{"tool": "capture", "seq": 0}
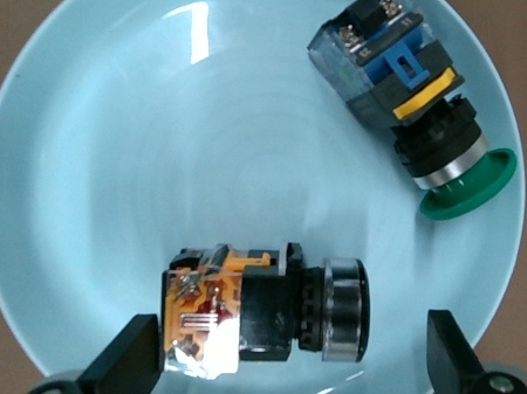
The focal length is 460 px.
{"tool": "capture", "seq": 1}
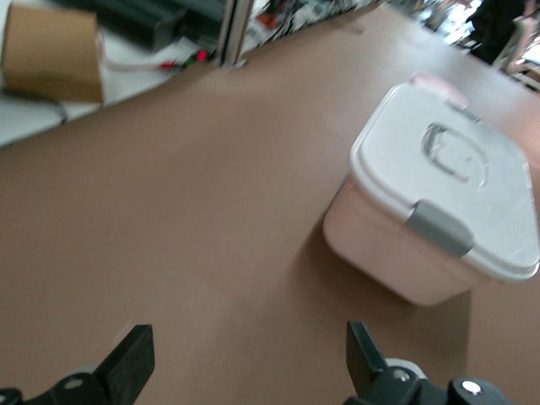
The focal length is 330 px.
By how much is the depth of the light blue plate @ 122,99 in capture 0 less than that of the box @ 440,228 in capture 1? 153 mm
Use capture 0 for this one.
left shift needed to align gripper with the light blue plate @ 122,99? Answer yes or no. Yes
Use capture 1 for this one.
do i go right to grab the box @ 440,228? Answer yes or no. Yes
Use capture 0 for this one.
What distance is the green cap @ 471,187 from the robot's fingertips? 79 mm
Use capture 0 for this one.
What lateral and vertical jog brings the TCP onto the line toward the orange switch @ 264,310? 9 mm left, then 14 mm up
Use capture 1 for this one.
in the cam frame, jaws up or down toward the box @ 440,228 Up
